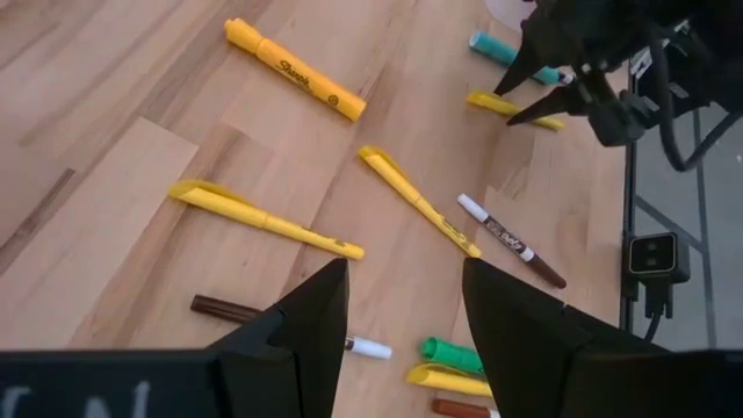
The yellow highlighter seen at (373,155) lies ahead of the gripper tips, along the gripper axis, by 205mm.
The straight-line distance between the gripper tips and the yellow marker seen at (197,192) is 181mm.
To reach the yellow highlighter seen at (373,155), the hand has to go left.
